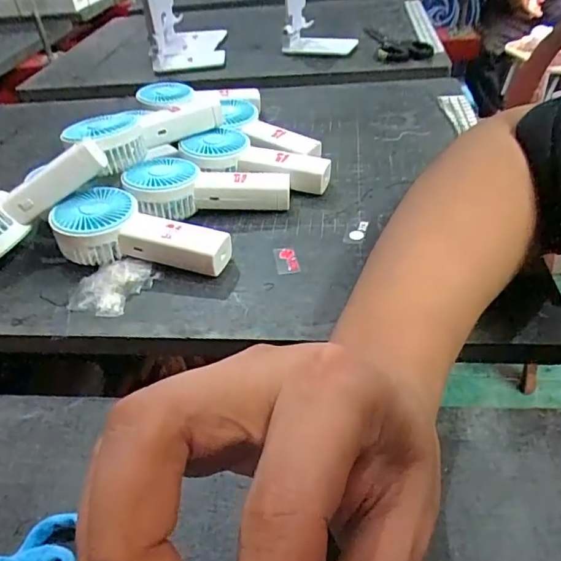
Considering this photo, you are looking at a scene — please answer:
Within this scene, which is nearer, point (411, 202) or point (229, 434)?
point (229, 434)

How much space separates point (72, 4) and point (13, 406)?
1242 mm

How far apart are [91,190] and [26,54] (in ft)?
2.38

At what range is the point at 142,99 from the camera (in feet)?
1.79

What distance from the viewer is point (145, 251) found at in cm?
36.3

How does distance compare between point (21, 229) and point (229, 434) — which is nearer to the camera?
point (229, 434)

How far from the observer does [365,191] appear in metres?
0.43

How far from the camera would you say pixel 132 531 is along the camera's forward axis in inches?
3.83

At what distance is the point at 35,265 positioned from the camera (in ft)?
1.28

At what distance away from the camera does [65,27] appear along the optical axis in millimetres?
1147

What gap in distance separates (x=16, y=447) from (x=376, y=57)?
0.66m

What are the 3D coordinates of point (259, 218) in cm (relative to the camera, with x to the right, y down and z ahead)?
(-1.8, -5.2, 40.9)

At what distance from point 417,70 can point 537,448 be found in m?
0.57

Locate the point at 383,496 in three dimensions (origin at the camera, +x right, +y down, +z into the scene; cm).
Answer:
(3.1, 6.5, 14.6)

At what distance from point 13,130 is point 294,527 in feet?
2.21

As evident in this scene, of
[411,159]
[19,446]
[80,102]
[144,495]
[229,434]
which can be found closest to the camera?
[144,495]

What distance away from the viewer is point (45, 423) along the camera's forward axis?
276mm

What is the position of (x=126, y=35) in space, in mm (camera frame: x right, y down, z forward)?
(-292, -464, 924)

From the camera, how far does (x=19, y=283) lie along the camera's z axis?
37.4cm

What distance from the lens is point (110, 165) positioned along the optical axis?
399mm

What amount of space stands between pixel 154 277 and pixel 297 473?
275 mm

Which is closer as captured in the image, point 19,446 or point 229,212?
point 19,446

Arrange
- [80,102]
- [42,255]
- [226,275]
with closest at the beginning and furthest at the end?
1. [226,275]
2. [42,255]
3. [80,102]
